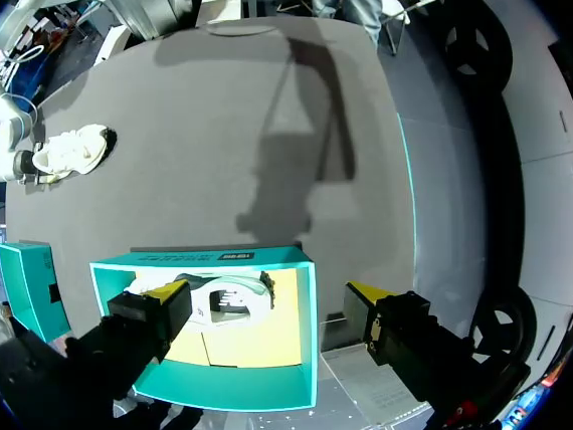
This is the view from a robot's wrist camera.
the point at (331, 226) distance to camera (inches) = 16
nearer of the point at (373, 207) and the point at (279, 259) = point at (279, 259)
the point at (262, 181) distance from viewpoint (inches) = 16
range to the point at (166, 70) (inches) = 15
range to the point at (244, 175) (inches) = 16
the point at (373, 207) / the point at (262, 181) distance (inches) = 9
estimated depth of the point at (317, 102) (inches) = 16
